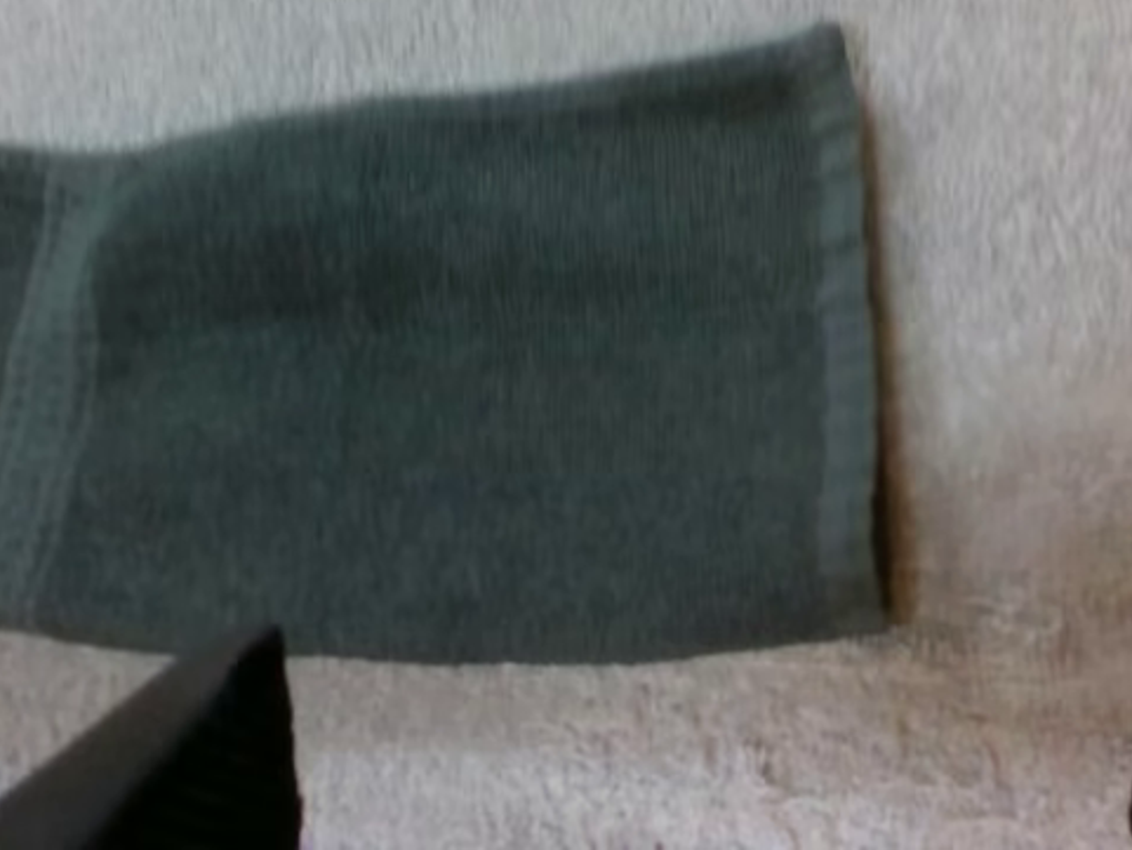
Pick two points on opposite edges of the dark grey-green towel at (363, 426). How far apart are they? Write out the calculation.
Actual size ≈ 13.7 cm
Edge pixels: (344, 107), (377, 657)
Size in pixels = sqrt((377 - 344)^2 + (657 - 107)^2) = 551 px
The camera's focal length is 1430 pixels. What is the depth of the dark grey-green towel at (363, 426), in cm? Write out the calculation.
Distance = focal length * actual size / size in pixels = 1430 * 13.7 / 551 = 35.6 cm
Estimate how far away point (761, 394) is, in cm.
31.7
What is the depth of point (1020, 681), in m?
0.303
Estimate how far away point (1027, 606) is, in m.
0.309
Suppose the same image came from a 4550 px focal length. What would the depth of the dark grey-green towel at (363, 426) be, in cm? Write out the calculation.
Distance = focal length * actual size / size in pixels = 4550 * 13.7 / 551 = 113.1 cm
